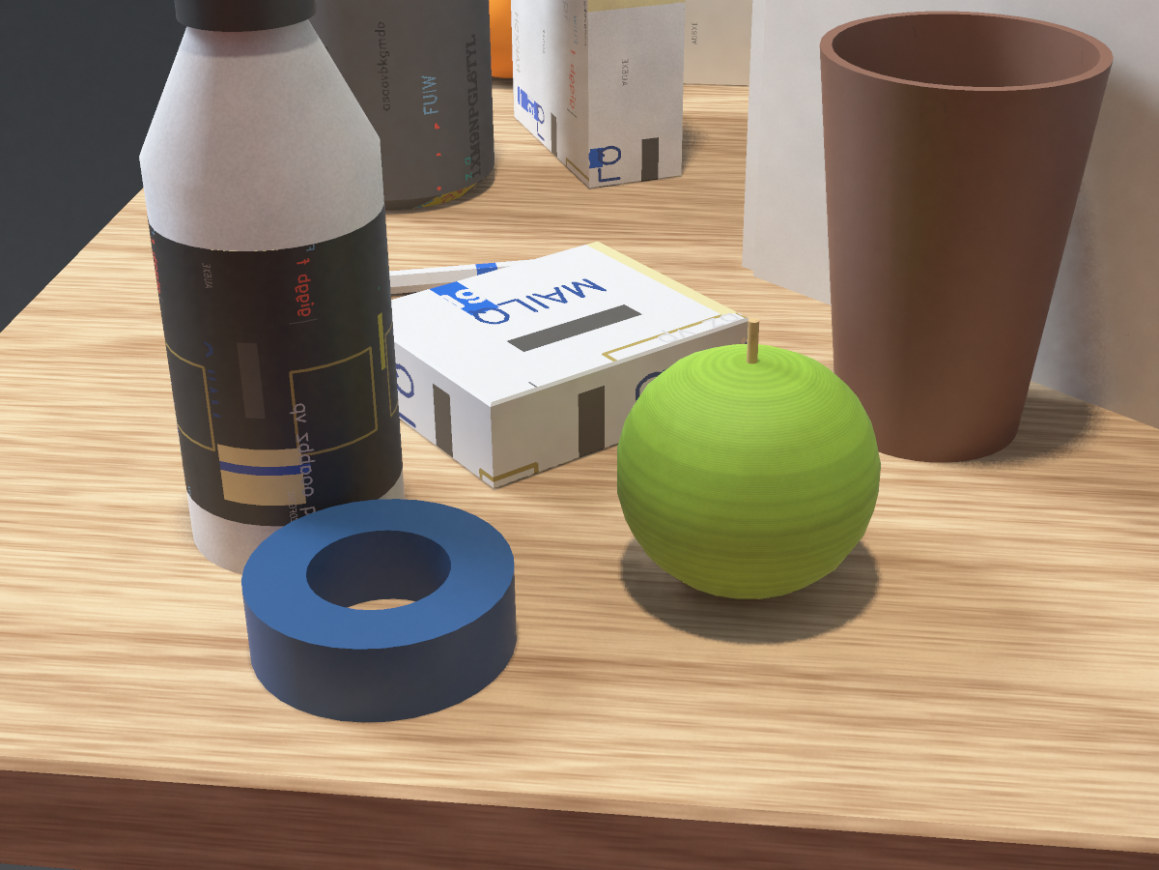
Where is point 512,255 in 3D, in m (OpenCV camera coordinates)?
(-0.023, -0.062, 0.575)

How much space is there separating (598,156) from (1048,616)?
0.987ft

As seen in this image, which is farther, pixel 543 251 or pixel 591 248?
pixel 543 251

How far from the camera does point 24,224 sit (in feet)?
9.842

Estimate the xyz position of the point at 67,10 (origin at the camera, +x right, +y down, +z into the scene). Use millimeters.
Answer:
(-1332, -1104, 4331)

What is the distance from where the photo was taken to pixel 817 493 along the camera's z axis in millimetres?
360

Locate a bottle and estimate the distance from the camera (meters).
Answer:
[270, 275], 0.362 meters

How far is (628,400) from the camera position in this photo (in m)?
0.452

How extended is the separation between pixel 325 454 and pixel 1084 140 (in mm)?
199

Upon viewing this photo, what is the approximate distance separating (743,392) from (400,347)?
126 millimetres

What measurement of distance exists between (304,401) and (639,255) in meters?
0.219

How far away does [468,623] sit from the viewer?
13.79 inches

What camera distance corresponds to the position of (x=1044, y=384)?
1.591ft

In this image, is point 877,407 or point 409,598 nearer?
point 409,598

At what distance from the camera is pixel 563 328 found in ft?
1.518

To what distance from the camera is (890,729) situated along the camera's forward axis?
0.348 meters

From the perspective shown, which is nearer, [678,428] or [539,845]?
[539,845]

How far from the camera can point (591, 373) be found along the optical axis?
1.443ft
